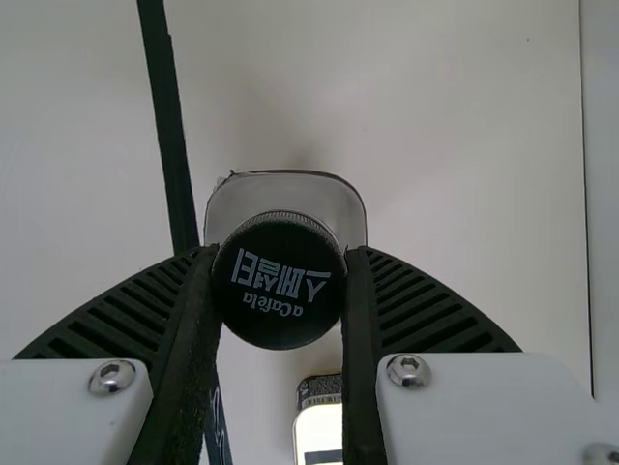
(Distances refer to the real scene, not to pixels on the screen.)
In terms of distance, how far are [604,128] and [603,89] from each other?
0.028m

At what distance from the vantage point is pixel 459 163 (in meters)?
0.286

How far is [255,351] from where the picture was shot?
295 mm

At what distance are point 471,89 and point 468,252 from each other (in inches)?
4.82

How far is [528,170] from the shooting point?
29.0 cm

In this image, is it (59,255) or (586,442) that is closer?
(586,442)

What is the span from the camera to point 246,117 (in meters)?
0.276

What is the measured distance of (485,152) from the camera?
286 millimetres

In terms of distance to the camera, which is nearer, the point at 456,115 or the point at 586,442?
the point at 586,442

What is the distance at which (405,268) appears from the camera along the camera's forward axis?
105 millimetres

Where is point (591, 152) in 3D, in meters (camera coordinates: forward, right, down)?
(0.288, 0.215, -0.061)

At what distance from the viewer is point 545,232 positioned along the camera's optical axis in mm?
296

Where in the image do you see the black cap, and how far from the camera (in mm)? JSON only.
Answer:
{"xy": [276, 301], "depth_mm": 106}

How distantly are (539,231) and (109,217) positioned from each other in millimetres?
328

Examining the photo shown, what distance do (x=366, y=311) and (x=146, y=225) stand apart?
235mm

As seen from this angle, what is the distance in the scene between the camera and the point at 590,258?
0.986 feet

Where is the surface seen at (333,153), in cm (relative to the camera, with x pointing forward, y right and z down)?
(28.1, 1.7, -5.8)
